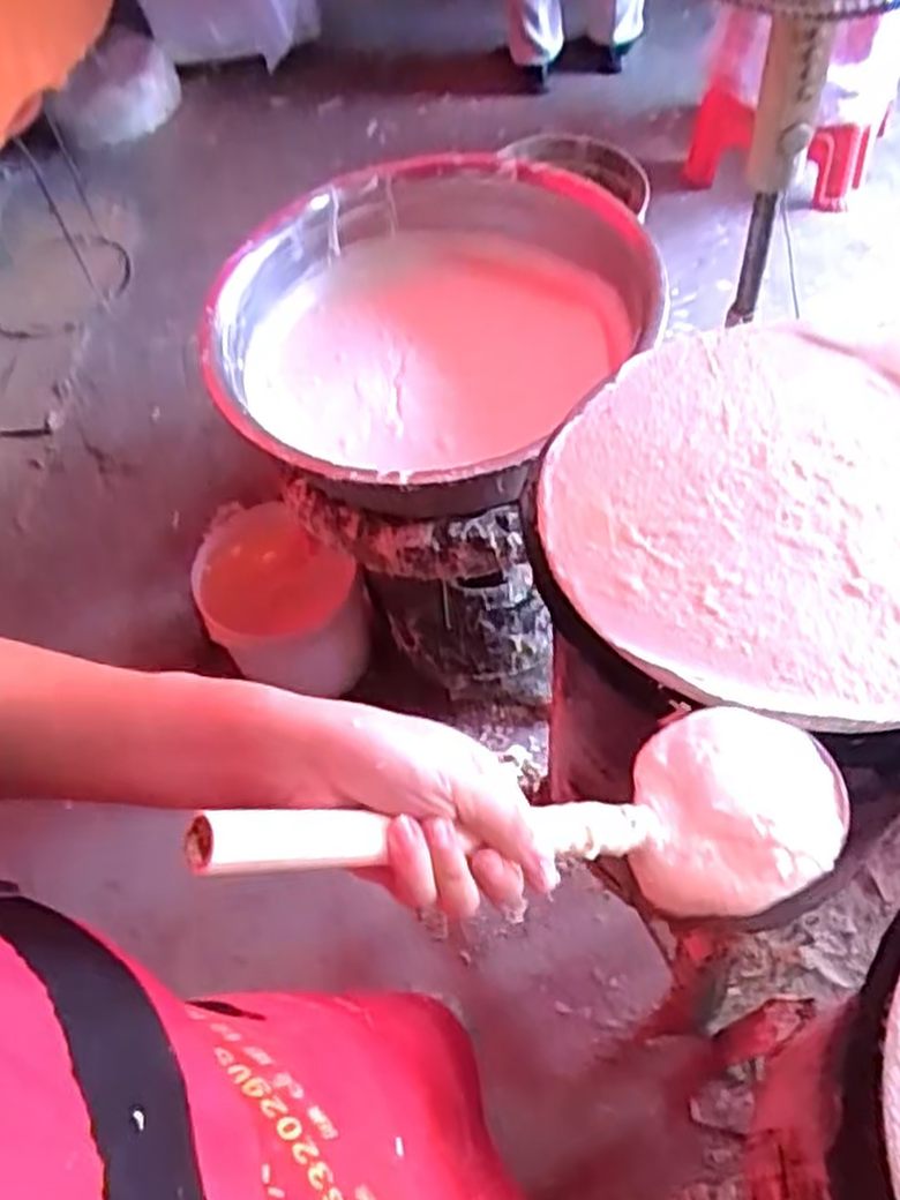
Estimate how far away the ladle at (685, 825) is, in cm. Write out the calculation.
Edges: (194, 817), (850, 817)
Actual size ≈ 28.9 cm
Size in the image = 850 − 194 = 656 px
Focal length ≈ 920 px
Distance = focal length × actual size / size in the image = 920 × 28.9 / 656 = 40.5 cm
